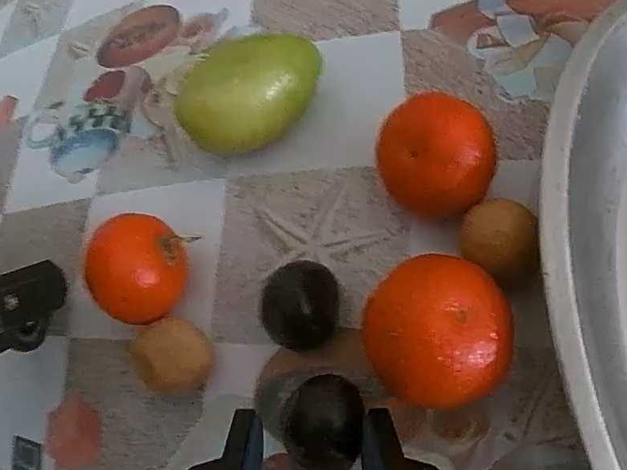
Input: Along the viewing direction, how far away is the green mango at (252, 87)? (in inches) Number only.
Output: 5.8
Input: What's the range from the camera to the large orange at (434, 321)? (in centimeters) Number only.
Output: 11.3
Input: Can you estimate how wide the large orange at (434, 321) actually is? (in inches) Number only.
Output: 1.5
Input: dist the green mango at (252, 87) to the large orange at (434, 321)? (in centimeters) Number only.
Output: 9.4
